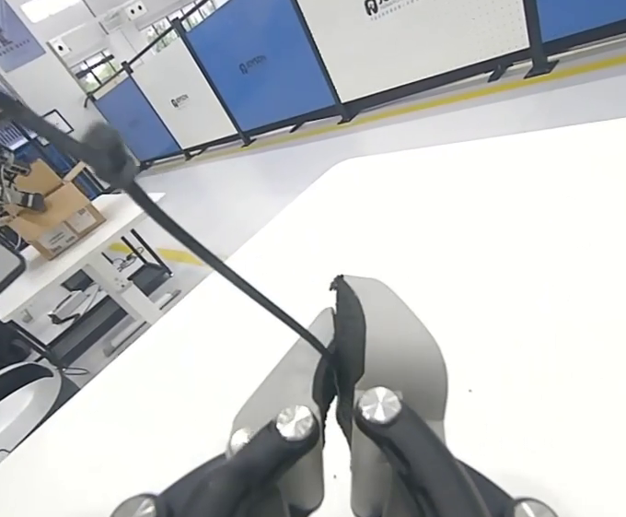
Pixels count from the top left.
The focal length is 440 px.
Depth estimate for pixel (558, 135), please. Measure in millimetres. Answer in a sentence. The camera sees pixel (558, 135) at a depth of 401 millimetres.
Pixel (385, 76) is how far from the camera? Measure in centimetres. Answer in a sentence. Pixel (385, 76) is at a depth of 264.9 centimetres.
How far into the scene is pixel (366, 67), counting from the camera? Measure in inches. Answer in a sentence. Pixel (366, 67) sits 105.8 inches from the camera.
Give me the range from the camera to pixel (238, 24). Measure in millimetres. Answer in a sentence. The distance from the camera to pixel (238, 24) is 3049 millimetres.
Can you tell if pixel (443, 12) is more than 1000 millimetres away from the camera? Yes.
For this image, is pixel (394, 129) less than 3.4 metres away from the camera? Yes.
